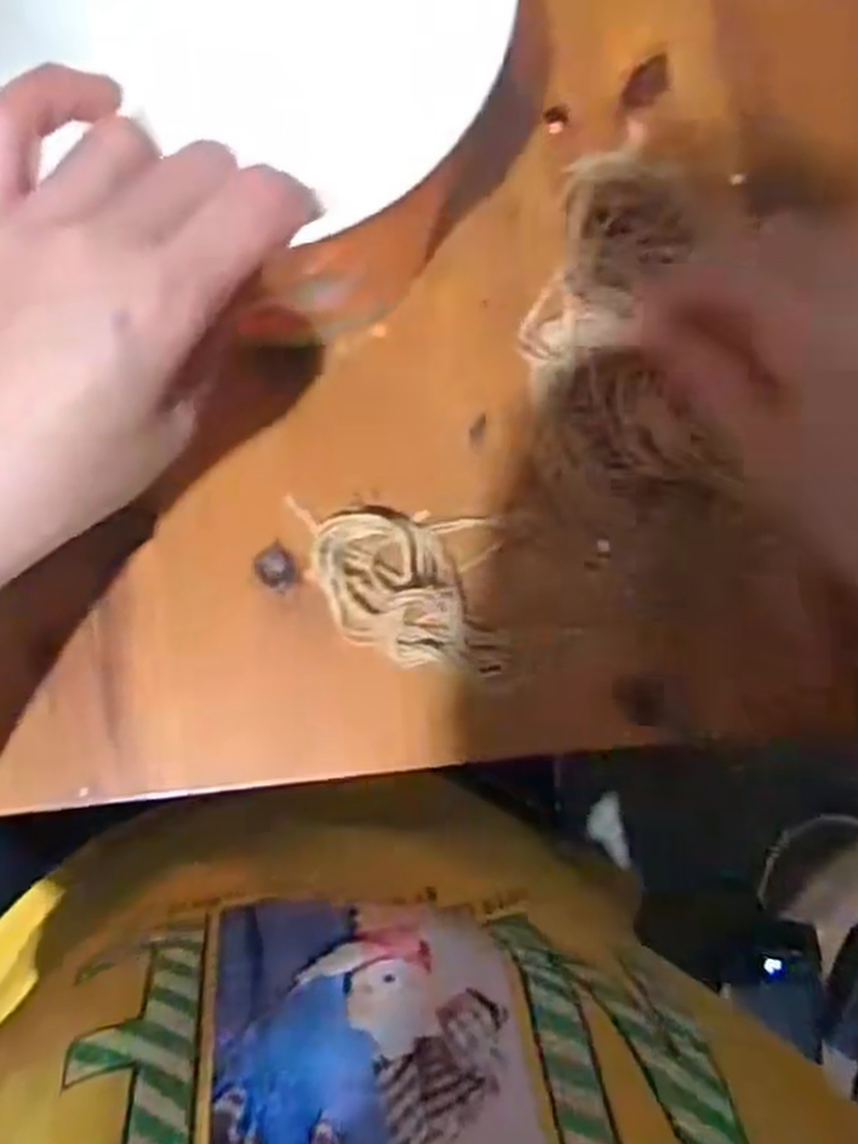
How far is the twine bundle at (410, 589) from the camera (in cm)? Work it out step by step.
Opposite edges: (299, 520), (493, 520)
Real span ≈ 7.8 cm
Span in the image = 493 − 299 = 194 px
Focal length ≈ 940 px
Depth = focal length × real span / span in the image = 940 × 7.8 / 194 = 37.8 cm
